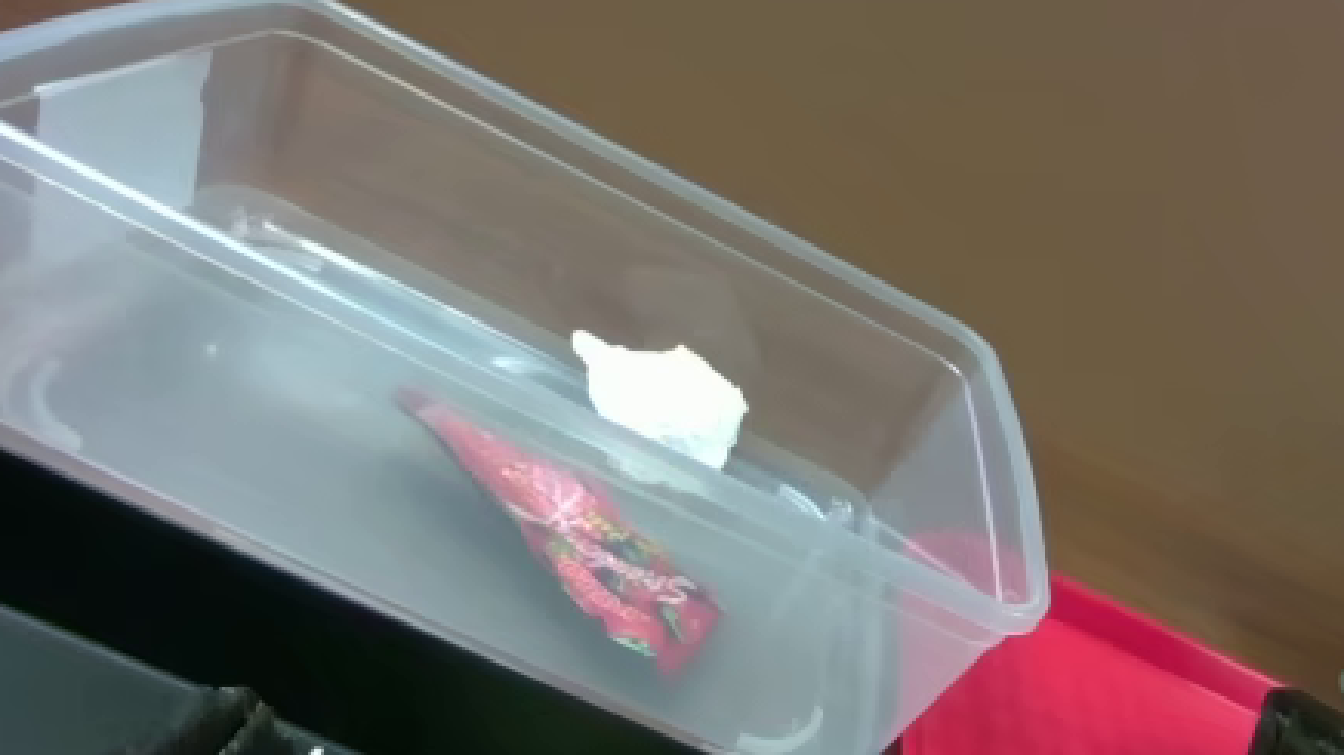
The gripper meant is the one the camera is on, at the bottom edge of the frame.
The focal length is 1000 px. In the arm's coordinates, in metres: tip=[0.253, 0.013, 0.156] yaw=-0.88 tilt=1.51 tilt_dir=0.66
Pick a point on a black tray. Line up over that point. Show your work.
Black tray: at (78, 611)
Where the gripper would land: below the image
Gap right in the image ≈ -0.111 m
Gap up in the image ≈ 0.117 m
Image right, in the arm's axes = (cos(yaw), sin(yaw)) = (cos(-0.88), sin(-0.88)) = (0.637, -0.771)
Image up, in the arm's axes = (-sin(yaw), cos(yaw)) = (0.771, 0.637)
Move = gap right * image right + gap up * image up = -0.111 * (0.637, -0.771) + 0.117 * (0.771, 0.637) = (0.020, 0.160) m
Goal = tip + move = (0.253, 0.013) + (0.020, 0.160) = (0.273, 0.173) m
Distance to move = sqrt(0.020^2 + 0.160^2) = 0.161 m
Lined up to begin with (within 0.02 m)? 0.161 >= 0.02, so no
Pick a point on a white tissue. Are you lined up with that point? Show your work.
White tissue: at (661, 395)
Where the gripper would land: below the image
Gap right in the image ≈ 0.014 m
Gap up in the image ≈ 0.258 m
Image right, in the arm's axes = (cos(yaw), sin(yaw)) = (cos(-0.88), sin(-0.88)) = (0.637, -0.771)
Image up, in the arm's axes = (-sin(yaw), cos(yaw)) = (0.771, 0.637)
Move = gap right * image right + gap up * image up = 0.014 * (0.637, -0.771) + 0.258 * (0.771, 0.637) = (0.208, 0.154) m
Goal = tip + move = (0.253, 0.013) + (0.208, 0.154) = (0.461, 0.167) m
Distance to move = sqrt(0.208^2 + 0.154^2) = 0.259 m
Lined up (within 0.02 m)? 0.259 >= 0.02, so no
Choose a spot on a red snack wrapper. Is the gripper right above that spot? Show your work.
Red snack wrapper: at (633, 596)
Where the gripper would land: below the image
Gap right in the image ≈ 0.017 m
Gap up in the image ≈ 0.148 m
Image right, in the arm's axes = (cos(yaw), sin(yaw)) = (cos(-0.88), sin(-0.88)) = (0.637, -0.771)
Image up, in the arm's axes = (-sin(yaw), cos(yaw)) = (0.771, 0.637)
Move = gap right * image right + gap up * image up = 0.017 * (0.637, -0.771) + 0.148 * (0.771, 0.637) = (0.125, 0.081) m
Goal = tip + move = (0.253, 0.013) + (0.125, 0.081) = (0.378, 0.094) m
Distance to move = sqrt(0.125^2 + 0.081^2) = 0.149 m
Lined up (within 0.02 m)? 0.149 >= 0.02, so no
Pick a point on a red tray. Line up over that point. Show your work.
Red tray: at (1080, 750)
Where the gripper would land: below the image
Gap right in the image ≈ 0.219 m
Gap up in the image ≈ 0.205 m
Image right, in the arm's axes = (cos(yaw), sin(yaw)) = (cos(-0.88), sin(-0.88)) = (0.637, -0.771)
Image up, in the arm's axes = (-sin(yaw), cos(yaw)) = (0.771, 0.637)
Move = gap right * image right + gap up * image up = 0.219 * (0.637, -0.771) + 0.205 * (0.771, 0.637) = (0.298, -0.038) m
Goal = tip + move = (0.253, 0.013) + (0.298, -0.038) = (0.551, -0.025) m
Distance to move = sqrt(0.298^2 + (-0.038)^2) = 0.300 m
Lined up to begin with (within 0.02 m)? 0.300 >= 0.02, so no
